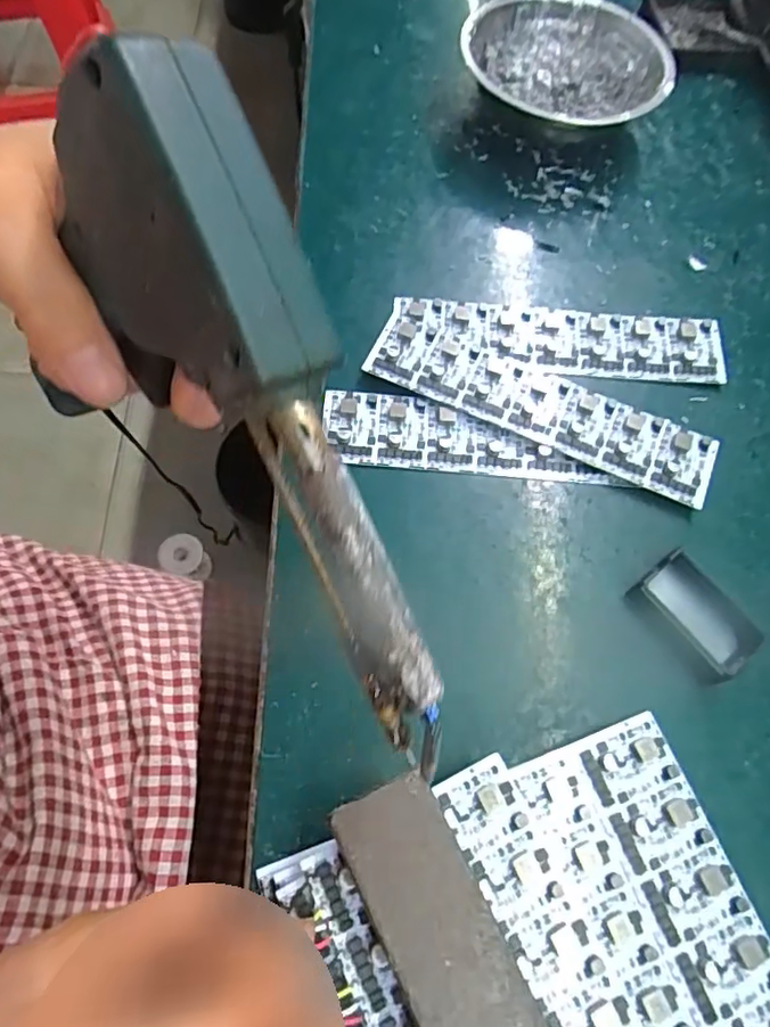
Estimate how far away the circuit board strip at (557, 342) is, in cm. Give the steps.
Edges: (388, 321), (723, 348)
Physical size ≈ 17.8 cm
Apparent size = √((723 − 388)² + (348 − 321)²) = 336 px
Focal length ≈ 640 px
Depth = focal length × physical size ÷ apparent size = 640 × 17.8 ÷ 336 = 33.9 cm
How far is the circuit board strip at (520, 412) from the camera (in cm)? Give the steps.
Edges: (382, 329), (712, 469)
Physical size ≈ 17.9 cm
Apparent size = √((712 − 382)² + (469 − 329)²) = 358 px
Depth = focal length × physical size ÷ apparent size = 640 × 17.9 ÷ 358 = 32.0 cm
